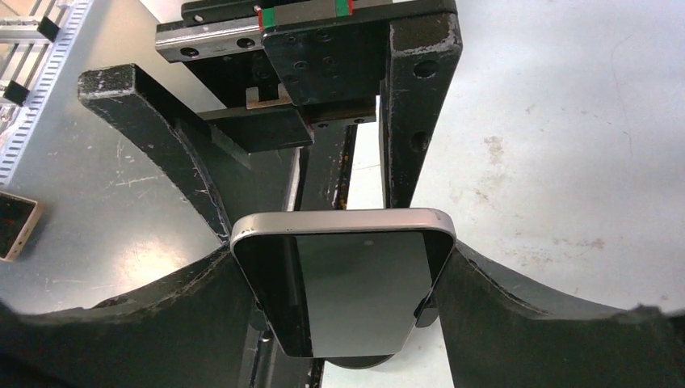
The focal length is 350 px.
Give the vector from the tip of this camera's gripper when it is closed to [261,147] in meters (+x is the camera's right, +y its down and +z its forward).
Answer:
(-0.046, -0.044, 0.043)

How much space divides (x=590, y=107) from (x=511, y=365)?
0.441m

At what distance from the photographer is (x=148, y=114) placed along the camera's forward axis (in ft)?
0.376

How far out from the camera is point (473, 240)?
0.375 m

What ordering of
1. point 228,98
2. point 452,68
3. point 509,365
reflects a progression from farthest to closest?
point 228,98, point 452,68, point 509,365

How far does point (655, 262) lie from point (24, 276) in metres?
0.716

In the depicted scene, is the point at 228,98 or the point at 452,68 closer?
the point at 452,68

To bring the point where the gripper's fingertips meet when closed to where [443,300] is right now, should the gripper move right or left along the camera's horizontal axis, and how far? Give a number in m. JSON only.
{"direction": "right", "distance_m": 0.036}

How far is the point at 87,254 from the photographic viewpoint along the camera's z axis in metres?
0.428

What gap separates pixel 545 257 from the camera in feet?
1.180

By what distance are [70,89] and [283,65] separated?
1.902 ft

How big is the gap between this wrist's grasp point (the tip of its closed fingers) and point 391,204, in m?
0.025

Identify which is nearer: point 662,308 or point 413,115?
point 413,115

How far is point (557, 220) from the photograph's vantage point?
37.0cm

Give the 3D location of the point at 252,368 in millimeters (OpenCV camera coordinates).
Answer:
(-96, 180, 358)

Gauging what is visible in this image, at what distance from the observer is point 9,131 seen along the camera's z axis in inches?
20.24

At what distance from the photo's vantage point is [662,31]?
16.76 inches

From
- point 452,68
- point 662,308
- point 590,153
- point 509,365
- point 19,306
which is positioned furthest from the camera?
point 19,306

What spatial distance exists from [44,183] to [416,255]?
1.868 ft

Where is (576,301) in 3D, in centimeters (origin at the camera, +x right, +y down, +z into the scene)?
(5.0, 2.3, 7.4)

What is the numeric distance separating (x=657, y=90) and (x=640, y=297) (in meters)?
0.244

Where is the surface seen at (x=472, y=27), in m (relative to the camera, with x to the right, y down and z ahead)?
(0.172, -0.226, 0.466)

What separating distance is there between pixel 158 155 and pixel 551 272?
372mm

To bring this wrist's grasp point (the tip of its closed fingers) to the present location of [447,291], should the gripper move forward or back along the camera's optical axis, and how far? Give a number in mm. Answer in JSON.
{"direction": "back", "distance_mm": 30}

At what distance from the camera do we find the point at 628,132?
1.281 ft

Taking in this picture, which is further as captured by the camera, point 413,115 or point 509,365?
point 413,115

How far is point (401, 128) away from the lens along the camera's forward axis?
0.128 metres
